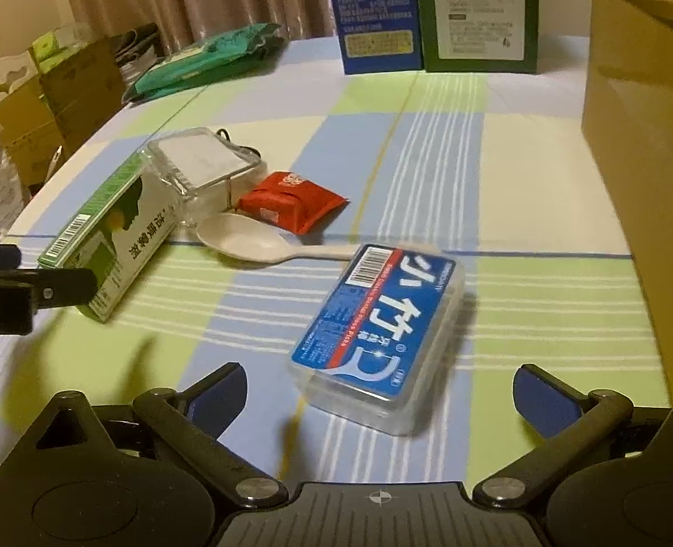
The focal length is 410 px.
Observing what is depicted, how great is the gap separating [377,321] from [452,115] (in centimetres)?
24.9

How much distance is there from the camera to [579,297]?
0.194m

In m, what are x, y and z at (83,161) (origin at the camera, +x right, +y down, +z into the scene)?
(-0.323, -0.138, 0.448)

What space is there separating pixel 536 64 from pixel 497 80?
0.175 feet

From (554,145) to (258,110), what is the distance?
298 mm

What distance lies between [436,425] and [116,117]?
1.940 feet

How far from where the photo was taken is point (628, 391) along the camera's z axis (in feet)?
0.500

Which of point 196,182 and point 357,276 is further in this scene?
point 196,182

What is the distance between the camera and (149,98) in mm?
536

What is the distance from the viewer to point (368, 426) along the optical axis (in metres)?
0.172

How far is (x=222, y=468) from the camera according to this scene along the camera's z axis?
0.215 ft

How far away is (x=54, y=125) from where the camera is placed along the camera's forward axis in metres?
0.902

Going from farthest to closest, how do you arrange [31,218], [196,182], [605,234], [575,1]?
[575,1] → [31,218] → [196,182] → [605,234]

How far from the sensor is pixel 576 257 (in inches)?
8.38

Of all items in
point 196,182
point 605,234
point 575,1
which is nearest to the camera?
point 605,234

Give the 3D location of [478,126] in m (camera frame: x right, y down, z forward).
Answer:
(0.118, -0.124, 0.324)

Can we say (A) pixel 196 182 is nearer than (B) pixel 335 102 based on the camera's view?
Yes

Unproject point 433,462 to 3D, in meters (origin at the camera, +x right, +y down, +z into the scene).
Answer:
(0.038, 0.078, 0.156)

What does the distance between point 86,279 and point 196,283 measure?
83mm

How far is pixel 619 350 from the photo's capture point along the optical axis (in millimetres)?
168

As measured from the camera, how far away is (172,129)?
0.441 meters

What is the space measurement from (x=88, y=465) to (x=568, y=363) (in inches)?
7.45
